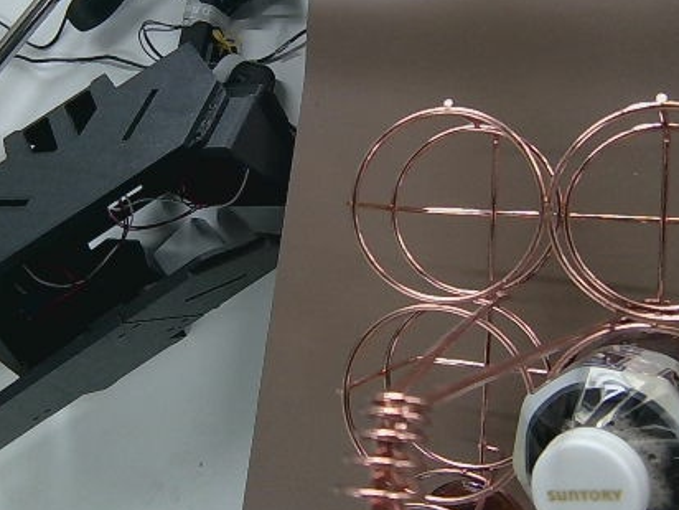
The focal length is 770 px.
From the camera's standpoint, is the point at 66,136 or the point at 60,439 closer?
the point at 66,136

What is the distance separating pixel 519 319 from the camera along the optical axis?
0.48m

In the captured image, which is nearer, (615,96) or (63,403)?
(615,96)

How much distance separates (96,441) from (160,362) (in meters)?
0.10

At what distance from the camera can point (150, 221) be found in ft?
2.26

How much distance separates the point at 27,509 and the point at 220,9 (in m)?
0.49

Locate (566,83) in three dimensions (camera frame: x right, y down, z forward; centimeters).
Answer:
(14.2, -10.7, 48.1)

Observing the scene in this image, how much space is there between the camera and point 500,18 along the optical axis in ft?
1.62

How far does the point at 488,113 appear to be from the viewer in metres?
0.50

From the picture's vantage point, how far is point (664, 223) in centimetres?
45.9

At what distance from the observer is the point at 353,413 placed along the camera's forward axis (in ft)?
1.71

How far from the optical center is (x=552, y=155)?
48.3 cm

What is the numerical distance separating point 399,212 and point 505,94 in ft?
0.33

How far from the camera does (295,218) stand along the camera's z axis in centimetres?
53.6

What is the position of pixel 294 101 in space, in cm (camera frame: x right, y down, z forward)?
(-3.9, -13.1, 64.5)

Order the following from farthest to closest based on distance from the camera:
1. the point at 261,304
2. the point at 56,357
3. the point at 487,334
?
the point at 261,304 → the point at 56,357 → the point at 487,334

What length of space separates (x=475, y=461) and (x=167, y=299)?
0.23 m

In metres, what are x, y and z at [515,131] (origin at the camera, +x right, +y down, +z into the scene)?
(0.112, -0.079, 0.490)

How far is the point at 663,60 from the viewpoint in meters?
0.46

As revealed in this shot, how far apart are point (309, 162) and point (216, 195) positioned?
11.0cm

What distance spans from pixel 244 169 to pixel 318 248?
10.4 cm

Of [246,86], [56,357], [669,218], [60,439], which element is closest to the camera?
[669,218]

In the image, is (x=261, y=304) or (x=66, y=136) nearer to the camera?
(x=66, y=136)
